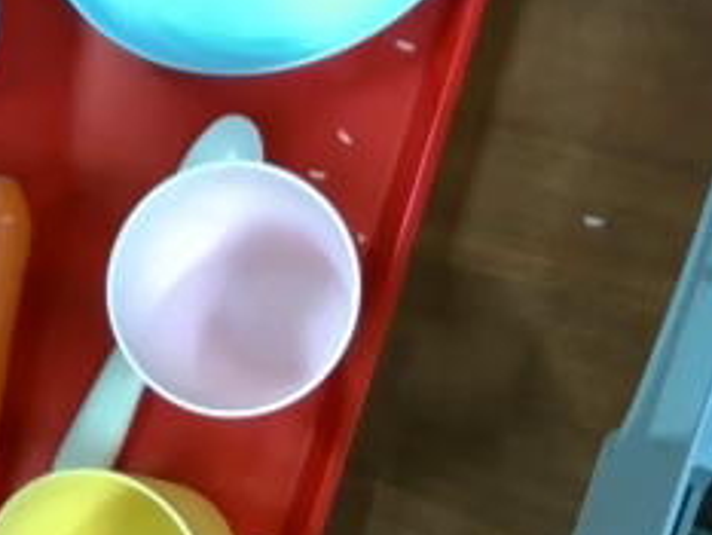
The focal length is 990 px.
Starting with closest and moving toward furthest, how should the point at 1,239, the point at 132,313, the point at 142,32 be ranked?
the point at 132,313
the point at 1,239
the point at 142,32

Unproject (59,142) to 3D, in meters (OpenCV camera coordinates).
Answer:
(-0.121, -0.052, 0.395)

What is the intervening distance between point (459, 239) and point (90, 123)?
0.15 m

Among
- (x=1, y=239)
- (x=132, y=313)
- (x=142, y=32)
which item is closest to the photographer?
(x=132, y=313)

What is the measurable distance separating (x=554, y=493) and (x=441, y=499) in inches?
1.46

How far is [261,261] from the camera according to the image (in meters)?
0.35

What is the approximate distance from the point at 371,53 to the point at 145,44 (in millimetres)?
86

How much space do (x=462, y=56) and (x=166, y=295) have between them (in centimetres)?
13.4

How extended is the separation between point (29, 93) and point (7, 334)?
106 mm

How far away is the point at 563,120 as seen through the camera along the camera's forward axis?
0.38m

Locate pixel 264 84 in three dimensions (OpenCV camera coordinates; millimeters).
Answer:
(-36, -71, 388)

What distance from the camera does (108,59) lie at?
0.40 m

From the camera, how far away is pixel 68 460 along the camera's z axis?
36.9 cm

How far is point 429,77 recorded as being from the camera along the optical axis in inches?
14.85

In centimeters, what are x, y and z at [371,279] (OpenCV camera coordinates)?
(0.4, 0.4, 36.6)

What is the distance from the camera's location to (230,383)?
1.039ft

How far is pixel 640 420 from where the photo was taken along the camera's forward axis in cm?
32.7

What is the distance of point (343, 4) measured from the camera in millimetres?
385

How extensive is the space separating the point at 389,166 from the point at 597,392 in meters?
0.11

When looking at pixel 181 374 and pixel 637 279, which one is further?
pixel 637 279

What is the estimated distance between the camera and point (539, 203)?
1.228ft

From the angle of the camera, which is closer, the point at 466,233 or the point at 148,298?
the point at 148,298

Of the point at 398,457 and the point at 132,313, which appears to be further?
the point at 398,457
